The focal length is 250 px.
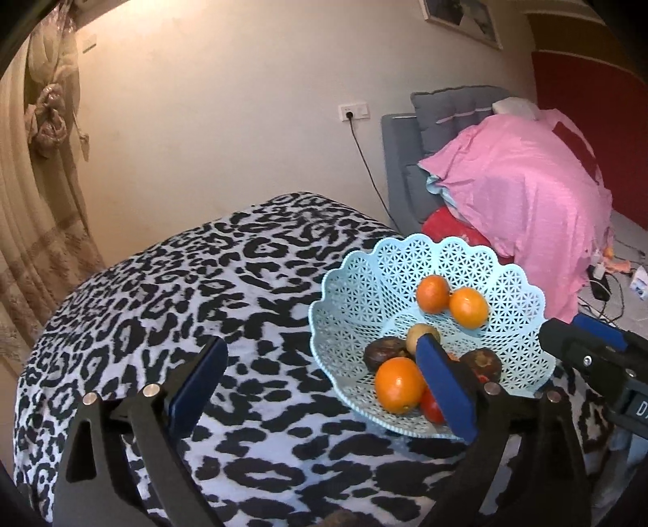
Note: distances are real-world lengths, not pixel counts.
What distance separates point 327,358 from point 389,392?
2.11 inches

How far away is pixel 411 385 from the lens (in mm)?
140

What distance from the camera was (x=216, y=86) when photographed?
855mm

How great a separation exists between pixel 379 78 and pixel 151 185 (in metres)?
1.346

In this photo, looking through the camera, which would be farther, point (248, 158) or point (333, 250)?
point (248, 158)

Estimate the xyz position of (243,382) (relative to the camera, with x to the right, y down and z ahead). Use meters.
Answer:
(-0.072, 0.107, 0.207)

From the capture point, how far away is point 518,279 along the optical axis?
19.4 centimetres

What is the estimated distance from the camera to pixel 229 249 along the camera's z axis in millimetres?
410

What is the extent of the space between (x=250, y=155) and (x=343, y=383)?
117.1cm

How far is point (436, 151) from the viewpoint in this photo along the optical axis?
1.174 m

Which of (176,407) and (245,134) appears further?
(245,134)

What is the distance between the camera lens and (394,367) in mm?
152

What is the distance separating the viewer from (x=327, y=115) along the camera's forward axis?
3.679 feet

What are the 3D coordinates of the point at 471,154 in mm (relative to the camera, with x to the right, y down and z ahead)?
(750, -568, 991)

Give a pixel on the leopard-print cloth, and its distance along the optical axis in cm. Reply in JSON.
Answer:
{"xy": [195, 284], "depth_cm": 33.6}

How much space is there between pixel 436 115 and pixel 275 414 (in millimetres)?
1441

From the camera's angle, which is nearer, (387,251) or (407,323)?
(407,323)

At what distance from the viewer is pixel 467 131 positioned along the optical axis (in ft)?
3.471

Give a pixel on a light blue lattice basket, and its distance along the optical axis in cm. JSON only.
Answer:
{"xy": [373, 276], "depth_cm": 26.2}
